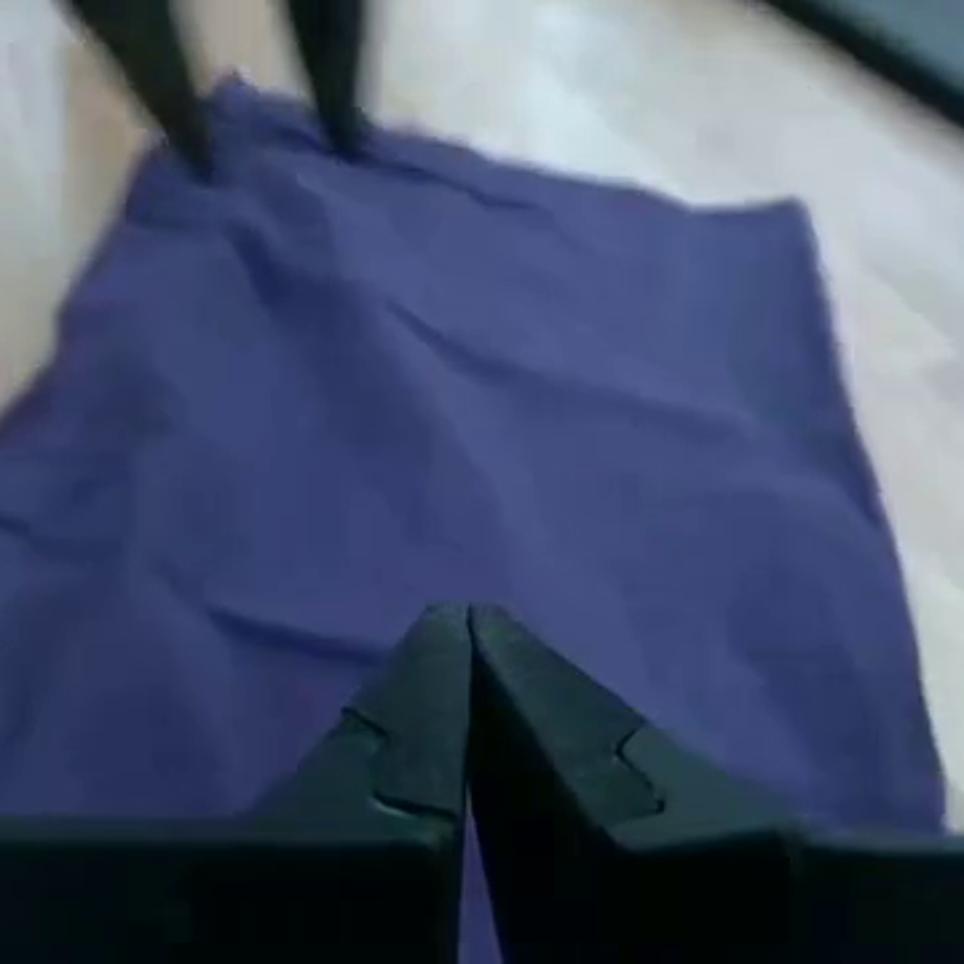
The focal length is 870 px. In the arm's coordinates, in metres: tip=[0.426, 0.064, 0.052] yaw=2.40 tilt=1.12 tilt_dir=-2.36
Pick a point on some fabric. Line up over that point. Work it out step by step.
Fabric: at (440, 376)
Going straight down, the gripper lands at: (410, 832)
Offset right in the image ≈ 0.011 m
Offset up in the image ≈ 0.125 m
Image right, in the arm's axes = (cos(yaw), sin(yaw)) = (cos(2.40), sin(2.40)) = (-0.737, 0.675)
Image up, in the arm's axes = (-sin(yaw), cos(yaw)) = (-0.675, -0.737)
Move = offset right × image right + offset up × image up = 0.011 × (-0.737, 0.675) + 0.125 × (-0.675, -0.737) = (-0.092, -0.085) m
Goal = tip + move = (0.426, 0.064) + (-0.092, -0.085) = (0.334, -0.021) m
Length of the move = √((-0.092)² + (-0.085)²) = 0.125 m
Lined up to begin with (within 0.02 m)? 0.125 ≥ 0.02, so no
